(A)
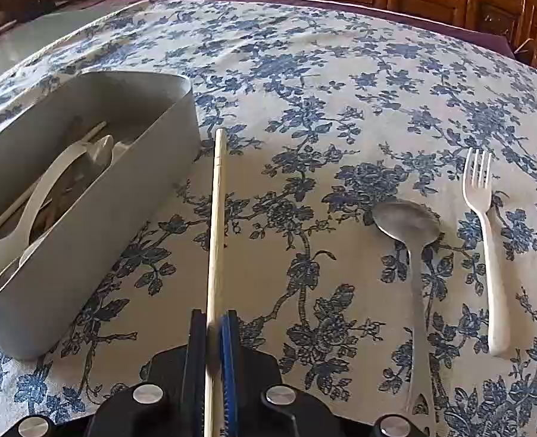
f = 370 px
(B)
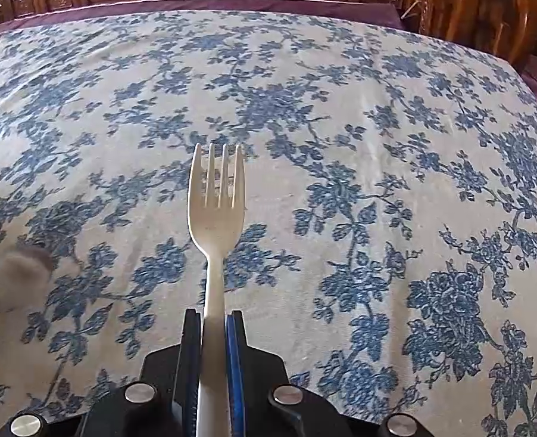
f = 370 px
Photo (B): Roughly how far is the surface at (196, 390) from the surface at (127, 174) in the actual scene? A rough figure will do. Looks like 18 cm.
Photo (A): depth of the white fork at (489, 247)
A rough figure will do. The camera is 20 cm from the white fork at (489, 247).
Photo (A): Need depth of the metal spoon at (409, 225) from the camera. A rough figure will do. Its depth is about 22 cm.
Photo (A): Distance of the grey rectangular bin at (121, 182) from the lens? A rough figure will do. It's roughly 18 cm from the lens.
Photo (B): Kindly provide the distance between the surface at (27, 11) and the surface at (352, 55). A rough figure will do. Looks like 151 cm.
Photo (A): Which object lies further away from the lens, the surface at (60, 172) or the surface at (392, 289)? I think the surface at (60, 172).
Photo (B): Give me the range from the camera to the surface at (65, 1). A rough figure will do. Roughly 110 cm from the viewpoint.
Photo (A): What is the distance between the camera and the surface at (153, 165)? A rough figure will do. I'd say 21 cm.
